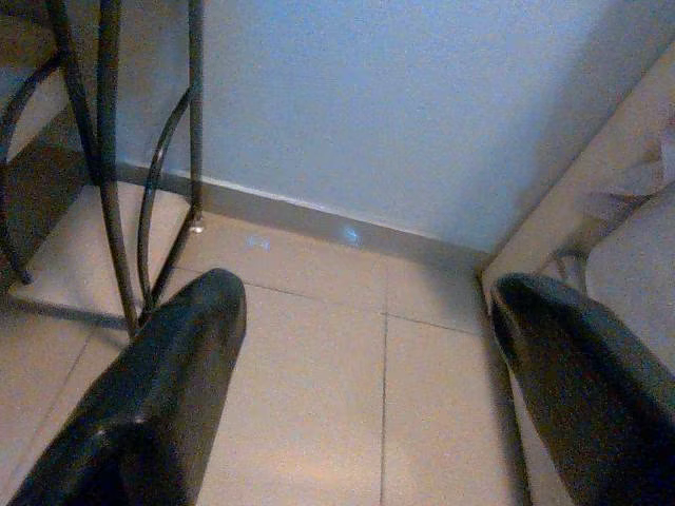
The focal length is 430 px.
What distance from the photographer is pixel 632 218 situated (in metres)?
0.598

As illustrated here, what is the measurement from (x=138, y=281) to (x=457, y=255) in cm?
65.9

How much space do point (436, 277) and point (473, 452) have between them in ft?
1.105

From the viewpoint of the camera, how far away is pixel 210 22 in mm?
685

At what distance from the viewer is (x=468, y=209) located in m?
0.962

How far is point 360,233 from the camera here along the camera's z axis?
3.167ft

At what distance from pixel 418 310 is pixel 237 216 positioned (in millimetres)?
446

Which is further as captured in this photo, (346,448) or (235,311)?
(346,448)

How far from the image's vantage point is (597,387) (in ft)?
0.214

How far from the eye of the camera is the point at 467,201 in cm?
94.7

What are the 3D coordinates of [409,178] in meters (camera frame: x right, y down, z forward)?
(0.154, -0.148, 0.917)

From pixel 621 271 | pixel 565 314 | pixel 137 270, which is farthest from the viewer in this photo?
pixel 137 270

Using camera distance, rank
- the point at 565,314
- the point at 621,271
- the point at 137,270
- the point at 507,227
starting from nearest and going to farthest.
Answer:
1. the point at 565,314
2. the point at 621,271
3. the point at 137,270
4. the point at 507,227

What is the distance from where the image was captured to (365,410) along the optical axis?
76.4 cm

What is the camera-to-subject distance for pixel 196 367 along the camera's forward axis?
0.068 metres

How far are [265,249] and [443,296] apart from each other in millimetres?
387

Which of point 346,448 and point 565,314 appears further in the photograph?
point 346,448

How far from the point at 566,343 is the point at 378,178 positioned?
870 mm

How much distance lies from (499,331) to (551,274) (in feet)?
2.460

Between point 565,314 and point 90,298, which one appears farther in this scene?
point 90,298

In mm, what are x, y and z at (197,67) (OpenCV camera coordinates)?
(-235, -303, 722)

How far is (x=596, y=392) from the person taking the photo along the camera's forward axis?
0.215 ft

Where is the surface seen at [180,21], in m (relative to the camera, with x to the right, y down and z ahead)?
(-0.246, -0.356, 0.674)
